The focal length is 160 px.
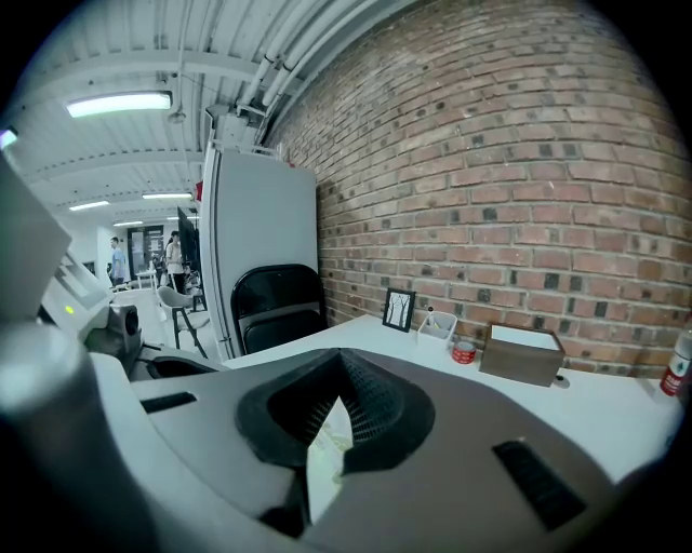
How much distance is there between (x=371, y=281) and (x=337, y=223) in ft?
1.186

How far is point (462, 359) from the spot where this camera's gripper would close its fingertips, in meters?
0.446

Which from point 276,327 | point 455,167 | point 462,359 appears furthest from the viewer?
point 276,327

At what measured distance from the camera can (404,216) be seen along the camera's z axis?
0.565 meters

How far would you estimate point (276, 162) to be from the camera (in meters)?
0.671

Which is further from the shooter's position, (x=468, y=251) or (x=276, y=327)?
(x=276, y=327)

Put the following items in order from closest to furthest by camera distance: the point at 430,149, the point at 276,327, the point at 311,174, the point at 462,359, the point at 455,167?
the point at 462,359
the point at 455,167
the point at 430,149
the point at 276,327
the point at 311,174

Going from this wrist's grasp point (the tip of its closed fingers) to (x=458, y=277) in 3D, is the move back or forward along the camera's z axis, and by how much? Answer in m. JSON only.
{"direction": "forward", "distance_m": 0.343}

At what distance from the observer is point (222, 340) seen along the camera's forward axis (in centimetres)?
57.8

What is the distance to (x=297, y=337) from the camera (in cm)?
76.2

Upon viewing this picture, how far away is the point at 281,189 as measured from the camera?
0.711 m

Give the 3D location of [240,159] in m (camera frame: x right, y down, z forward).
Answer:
(-0.453, -0.493, 0.563)

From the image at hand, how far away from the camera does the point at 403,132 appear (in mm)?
501

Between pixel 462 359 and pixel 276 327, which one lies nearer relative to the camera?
pixel 462 359

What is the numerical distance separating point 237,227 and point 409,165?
72.2cm

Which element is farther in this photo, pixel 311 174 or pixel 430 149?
pixel 311 174

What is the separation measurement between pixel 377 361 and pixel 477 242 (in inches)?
19.80

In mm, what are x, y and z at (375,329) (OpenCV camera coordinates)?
(122, 225, 598)

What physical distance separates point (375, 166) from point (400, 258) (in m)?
0.410

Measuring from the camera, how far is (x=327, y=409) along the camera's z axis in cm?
8.5

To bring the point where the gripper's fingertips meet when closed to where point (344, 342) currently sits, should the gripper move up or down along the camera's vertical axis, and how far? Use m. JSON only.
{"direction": "down", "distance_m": 0.187}

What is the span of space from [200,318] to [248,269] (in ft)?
4.170

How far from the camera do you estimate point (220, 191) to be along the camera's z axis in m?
0.534

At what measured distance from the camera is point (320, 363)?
0.284ft

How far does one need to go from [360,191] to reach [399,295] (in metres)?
0.491

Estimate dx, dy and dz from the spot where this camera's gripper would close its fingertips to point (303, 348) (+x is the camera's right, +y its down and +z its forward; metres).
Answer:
(-0.122, 0.193, 0.377)

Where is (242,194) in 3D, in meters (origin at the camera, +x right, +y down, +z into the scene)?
(-0.432, -0.328, 0.598)
